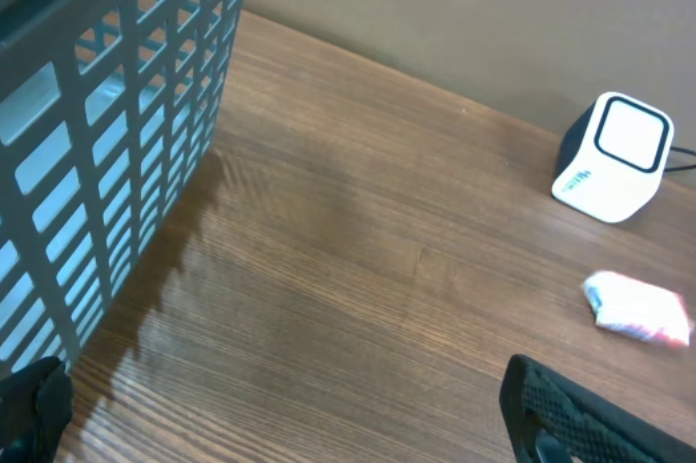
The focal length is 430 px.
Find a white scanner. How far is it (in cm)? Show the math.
Position in the image: (615, 144)
Edges: (588, 213), (638, 101)
Span in pixels = √((638 − 588)² + (213 − 101)²) = 123 px
Actual span ≈ 14.0 cm
Distance from the camera = focal length × actual span / span in pixels = 430 × 14.0 / 123 = 48.9 cm
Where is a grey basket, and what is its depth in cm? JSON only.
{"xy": [33, 147], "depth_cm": 12.8}
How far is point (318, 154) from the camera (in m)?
0.470
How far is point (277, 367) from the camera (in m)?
0.329
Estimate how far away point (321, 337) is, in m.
0.350
